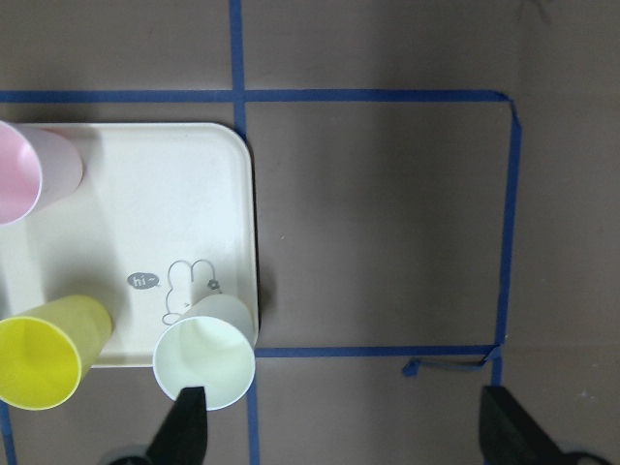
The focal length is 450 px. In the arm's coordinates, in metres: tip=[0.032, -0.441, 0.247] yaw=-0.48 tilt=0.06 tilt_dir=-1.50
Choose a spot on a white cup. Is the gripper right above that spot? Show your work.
White cup: at (205, 349)
Going straight down, the gripper lands at: (319, 253)
Gap right in the image ≈ -0.109 m
Gap up in the image ≈ -0.088 m
Image right, in the arm's axes = (cos(yaw), sin(yaw)) = (cos(-0.48), sin(-0.48)) = (0.887, -0.462)
Image up, in the arm's axes = (-sin(yaw), cos(yaw)) = (0.462, 0.887)
Move = gap right × image right + gap up × image up = -0.109 × (0.887, -0.462) + (-0.088) × (0.462, 0.887) = (-0.137, -0.028) m
New position = tip + move = (0.032, -0.441) + (-0.137, -0.028) = (-0.105, -0.469) m
Length of the move = √((-0.137)² + (-0.028)²) = 0.140 m
Lined up (within 0.02 m)? 0.140 ≥ 0.02, so no
